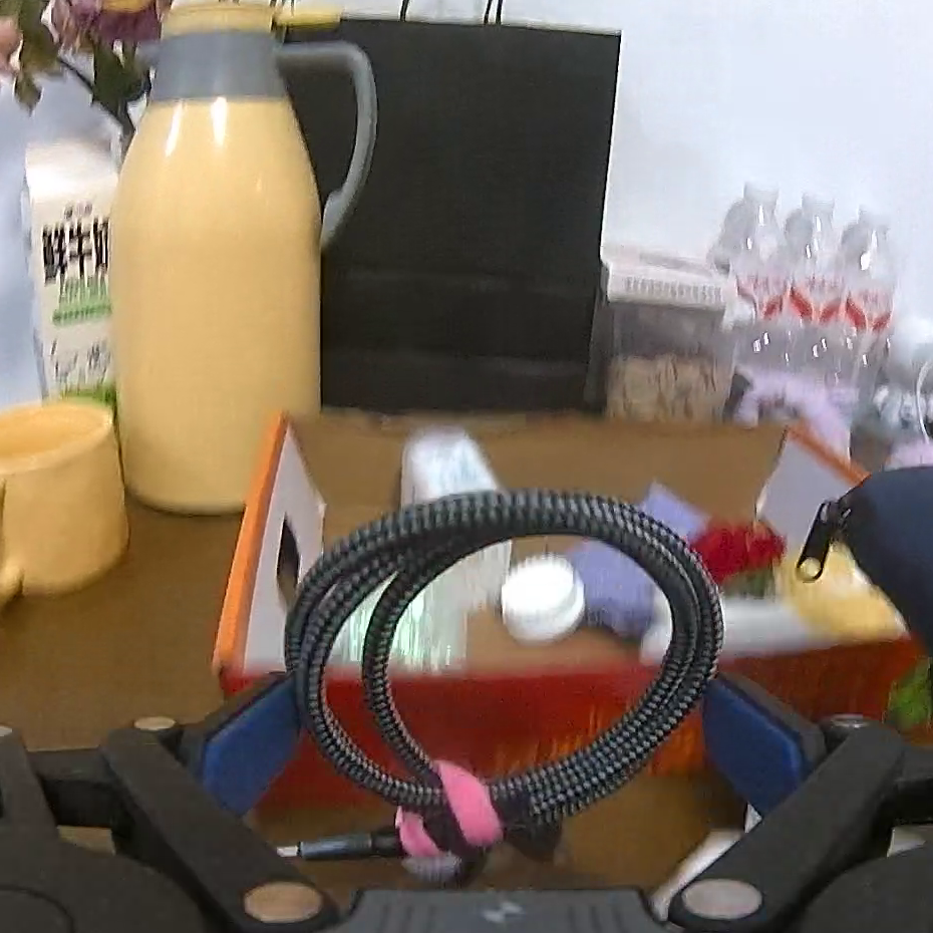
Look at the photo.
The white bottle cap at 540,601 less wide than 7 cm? yep
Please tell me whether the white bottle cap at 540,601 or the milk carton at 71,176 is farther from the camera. the milk carton
